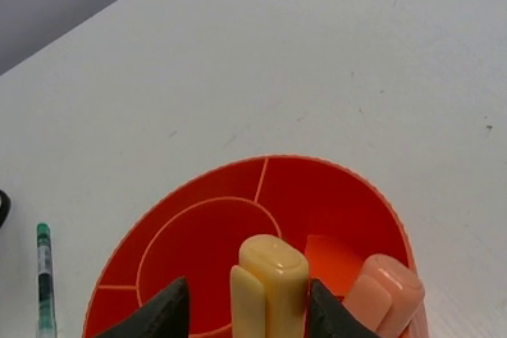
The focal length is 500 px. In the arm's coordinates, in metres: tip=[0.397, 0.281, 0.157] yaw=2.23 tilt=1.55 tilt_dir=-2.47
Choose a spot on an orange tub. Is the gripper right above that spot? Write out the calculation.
Orange tub: pixel (345, 195)
Going straight down, the gripper lands at: (246, 291)
Offset right in the image ≈ 0.024 m
Offset up in the image ≈ 0.080 m
Image right, in the arm's axes = (cos(yaw), sin(yaw)) = (cos(2.23), sin(2.23)) = (-0.612, 0.790)
Image up, in the arm's axes = (-sin(yaw), cos(yaw)) = (-0.790, -0.612)
Move = offset right * image right + offset up * image up = 0.024 * (-0.612, 0.790) + 0.080 * (-0.790, -0.612) = (-0.078, -0.030) m
New position = tip + move = (0.397, 0.281) + (-0.078, -0.030) = (0.319, 0.251) m
Length of the move = sqrt((-0.078)^2 + (-0.030)^2) = 0.084 m
Lined up (within 0.02 m)? 0.084 >= 0.02, so no
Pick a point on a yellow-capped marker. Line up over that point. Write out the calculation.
Yellow-capped marker: pixel (270, 292)
Going straight down, the gripper lands at: (246, 291)
Offset right in the image ≈ 0.009 m
Offset up in the image ≈ -0.005 m
Image right, in the arm's axes = (cos(yaw), sin(yaw)) = (cos(2.23), sin(2.23)) = (-0.612, 0.790)
Image up, in the arm's axes = (-sin(yaw), cos(yaw)) = (-0.790, -0.612)
Move = offset right * image right + offset up * image up = 0.009 * (-0.612, 0.790) + (-0.005) * (-0.790, -0.612) = (-0.002, 0.010) m
New position = tip + move = (0.397, 0.281) + (-0.002, 0.010) = (0.395, 0.291) m
Length of the move = sqrt((-0.002)^2 + 0.010^2) = 0.010 m
Already lined up (within 0.02 m)? 0.010 < 0.02, so yes
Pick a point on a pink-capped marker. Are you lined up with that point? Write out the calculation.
Pink-capped marker: pixel (389, 295)
Going straight down, the gripper lands at: (246, 291)
Offset right in the image ≈ 0.039 m
Offset up in the image ≈ 0.009 m
Image right, in the arm's axes = (cos(yaw), sin(yaw)) = (cos(2.23), sin(2.23)) = (-0.612, 0.790)
Image up, in the arm's axes = (-sin(yaw), cos(yaw)) = (-0.790, -0.612)
Move = offset right * image right + offset up * image up = 0.039 * (-0.612, 0.790) + 0.009 * (-0.790, -0.612) = (-0.031, 0.025) m
New position = tip + move = (0.397, 0.281) + (-0.031, 0.025) = (0.366, 0.306) m
Length of the move = sqrt((-0.031)^2 + 0.025^2) = 0.040 m
Lined up (within 0.02 m)? 0.040 >= 0.02, so no
